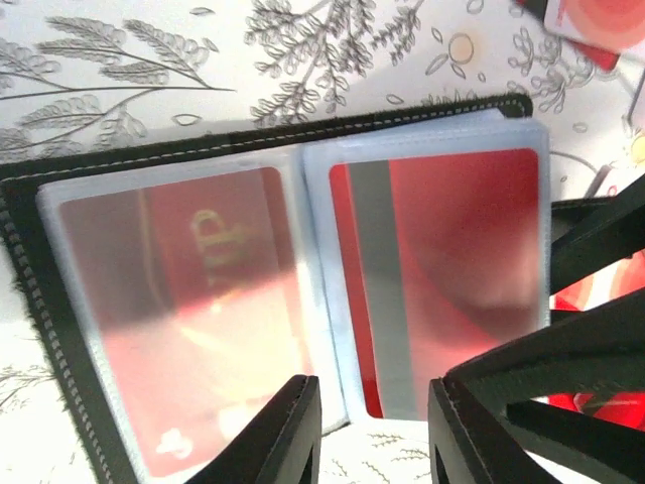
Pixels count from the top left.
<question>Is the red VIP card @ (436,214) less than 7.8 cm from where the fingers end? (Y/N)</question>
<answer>Y</answer>
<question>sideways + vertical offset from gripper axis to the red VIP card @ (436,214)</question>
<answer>right 1.6 cm / up 2.9 cm</answer>
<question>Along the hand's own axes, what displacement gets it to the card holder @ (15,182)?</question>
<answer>left 8.8 cm / up 4.0 cm / forward 2.8 cm</answer>
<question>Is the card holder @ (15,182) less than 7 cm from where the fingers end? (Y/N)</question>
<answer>N</answer>
